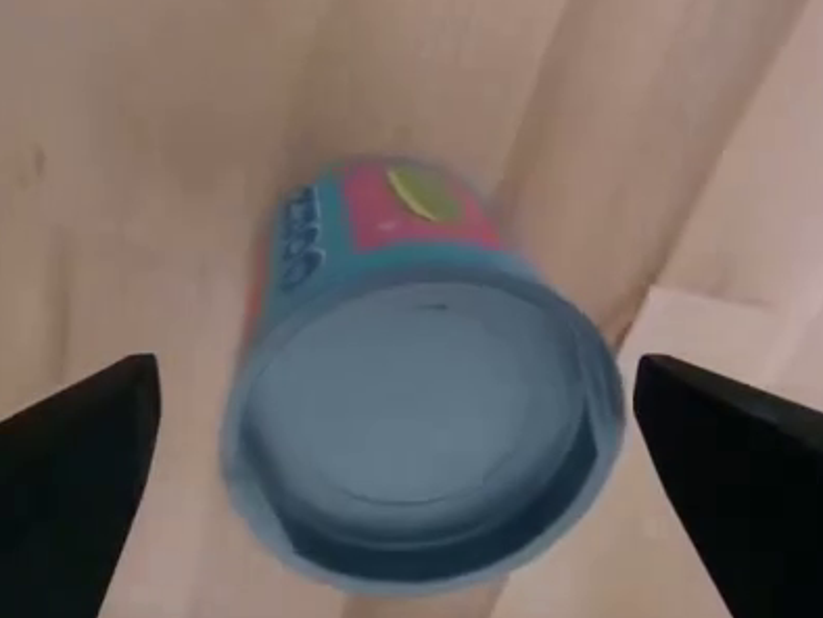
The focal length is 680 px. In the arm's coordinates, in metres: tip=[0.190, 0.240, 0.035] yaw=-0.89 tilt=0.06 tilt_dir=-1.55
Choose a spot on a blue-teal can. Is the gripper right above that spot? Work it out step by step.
Blue-teal can: at (416, 368)
Spot straight below the gripper: (412, 379)
Gap right in the picture ~ 0.000 m
Gap up in the picture ~ 0.003 m
Picture right, in the arm's axes = (cos(yaw), sin(yaw)) = (cos(-0.89), sin(-0.89)) = (0.629, -0.777)
Picture up, in the arm's axes = (-sin(yaw), cos(yaw)) = (0.777, 0.629)
Move = gap right * picture right + gap up * picture up = 0.000 * (0.629, -0.777) + 0.003 * (0.777, 0.629) = (0.002, 0.002) m
Target = tip + move = (0.190, 0.240) + (0.002, 0.002) = (0.192, 0.242) m
Length of the move = sqrt(0.002**2 + 0.002**2) = 0.003 m
Lined up (within 0.02 m)? 0.003 < 0.02, so yes
